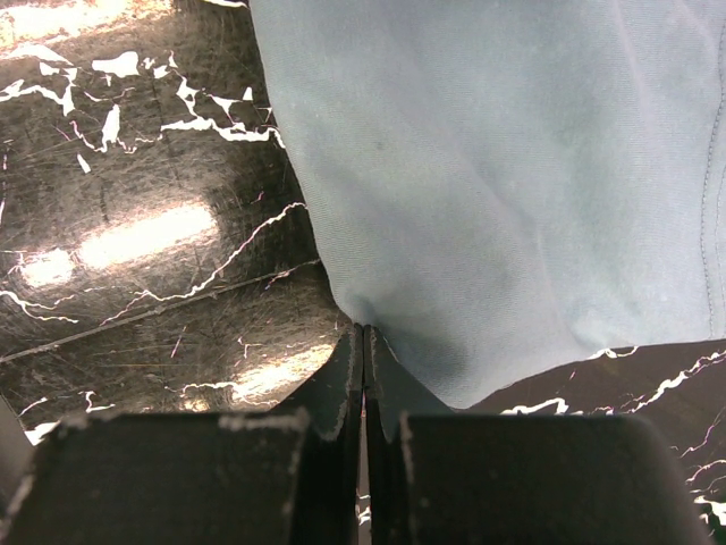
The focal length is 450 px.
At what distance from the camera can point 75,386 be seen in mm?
175

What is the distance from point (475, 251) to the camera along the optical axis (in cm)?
17.5

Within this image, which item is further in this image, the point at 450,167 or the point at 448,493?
the point at 450,167

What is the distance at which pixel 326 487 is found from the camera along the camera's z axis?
0.052 meters

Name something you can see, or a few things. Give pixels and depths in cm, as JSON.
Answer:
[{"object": "grey-blue t-shirt", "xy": [511, 170], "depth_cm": 17.7}]

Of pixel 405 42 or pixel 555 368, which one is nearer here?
pixel 405 42

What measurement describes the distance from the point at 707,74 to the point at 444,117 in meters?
0.118

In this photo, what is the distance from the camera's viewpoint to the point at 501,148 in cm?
17.4

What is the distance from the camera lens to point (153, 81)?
0.152m

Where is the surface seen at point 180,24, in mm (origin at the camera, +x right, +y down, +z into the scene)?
(-63, -86, 149)

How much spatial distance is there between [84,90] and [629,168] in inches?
8.23

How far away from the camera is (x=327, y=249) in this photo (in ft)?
0.553

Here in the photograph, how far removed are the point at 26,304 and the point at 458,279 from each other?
0.162 metres

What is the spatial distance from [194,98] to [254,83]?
22 mm

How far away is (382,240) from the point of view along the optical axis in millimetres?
167

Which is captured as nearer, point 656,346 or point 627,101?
point 627,101

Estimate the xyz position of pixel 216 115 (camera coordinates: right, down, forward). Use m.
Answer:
(-0.055, -0.058, 0.159)

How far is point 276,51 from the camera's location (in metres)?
0.147
